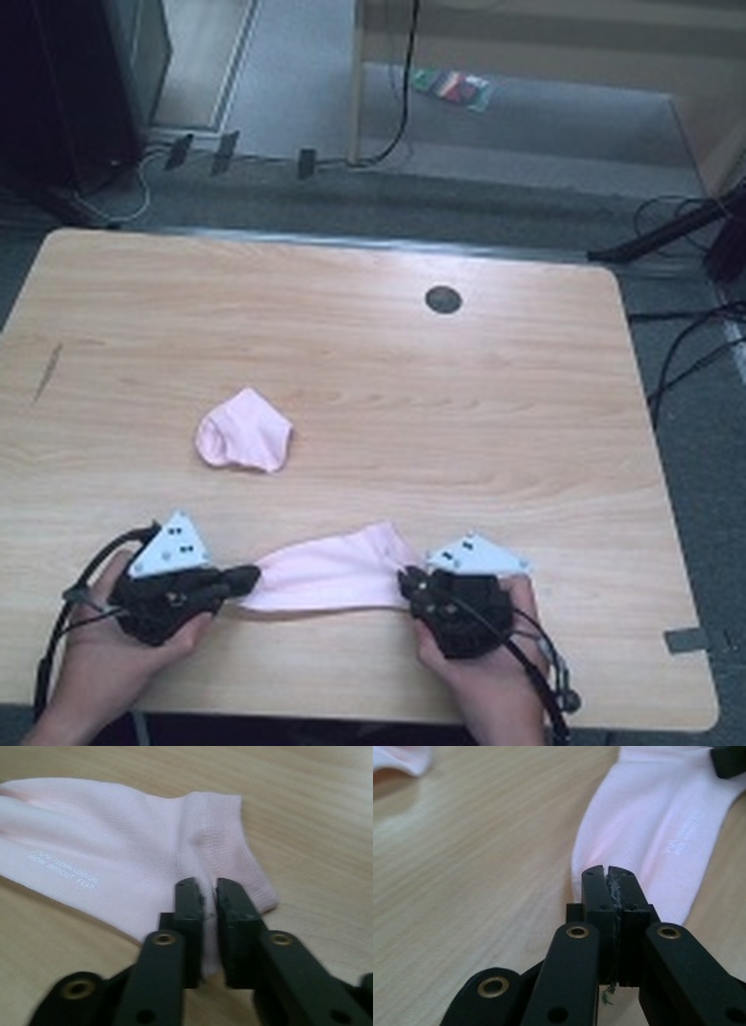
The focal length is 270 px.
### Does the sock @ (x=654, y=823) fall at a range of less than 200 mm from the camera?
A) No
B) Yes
B) Yes

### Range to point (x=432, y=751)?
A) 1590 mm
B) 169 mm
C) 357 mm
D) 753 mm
B) 169 mm

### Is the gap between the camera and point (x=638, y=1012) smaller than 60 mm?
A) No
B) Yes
A) No

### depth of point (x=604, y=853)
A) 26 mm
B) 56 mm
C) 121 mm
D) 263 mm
C) 121 mm

